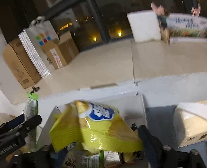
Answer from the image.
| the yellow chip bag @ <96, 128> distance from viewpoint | 0.088 metres. |
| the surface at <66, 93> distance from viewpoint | 0.373 metres. |
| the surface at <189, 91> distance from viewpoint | 0.249 metres. |
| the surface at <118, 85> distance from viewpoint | 0.304 metres. |
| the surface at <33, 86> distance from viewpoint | 0.647 metres. |
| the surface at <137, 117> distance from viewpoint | 0.311 metres. |
